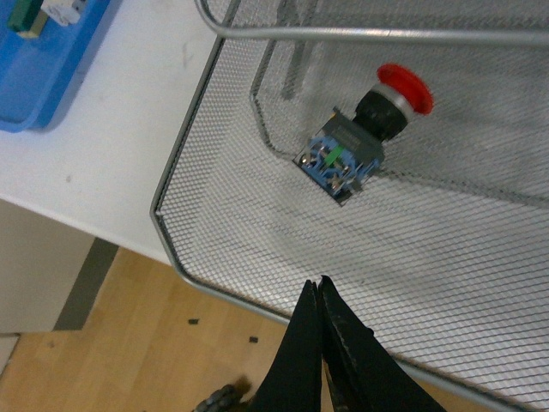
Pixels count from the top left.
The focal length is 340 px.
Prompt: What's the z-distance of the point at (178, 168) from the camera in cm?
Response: 21.6 cm

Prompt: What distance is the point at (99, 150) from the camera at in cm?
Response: 42.8 cm

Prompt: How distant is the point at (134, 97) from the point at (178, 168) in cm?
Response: 27.4 cm

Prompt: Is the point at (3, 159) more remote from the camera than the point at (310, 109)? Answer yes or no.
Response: yes

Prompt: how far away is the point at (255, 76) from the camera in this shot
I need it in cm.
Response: 26.4 cm

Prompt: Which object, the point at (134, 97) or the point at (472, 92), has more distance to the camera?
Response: the point at (134, 97)

